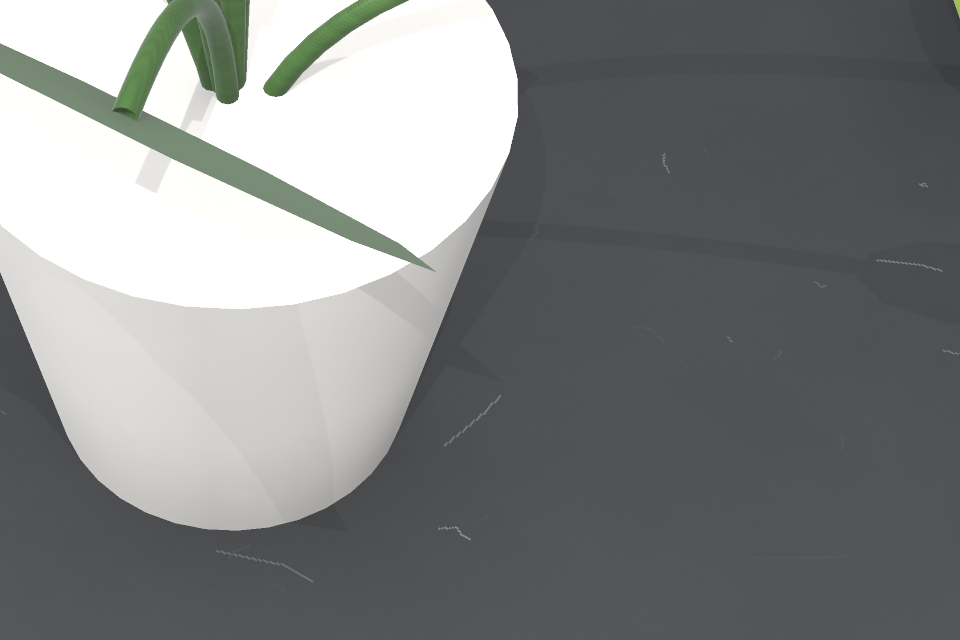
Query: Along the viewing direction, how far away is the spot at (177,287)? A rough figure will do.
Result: about 16 inches
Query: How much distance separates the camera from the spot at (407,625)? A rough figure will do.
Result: about 19 inches
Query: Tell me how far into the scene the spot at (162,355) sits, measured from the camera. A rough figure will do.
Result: about 17 inches
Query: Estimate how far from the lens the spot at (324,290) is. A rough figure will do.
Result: about 16 inches
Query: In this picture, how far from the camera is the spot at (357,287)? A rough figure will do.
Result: about 16 inches
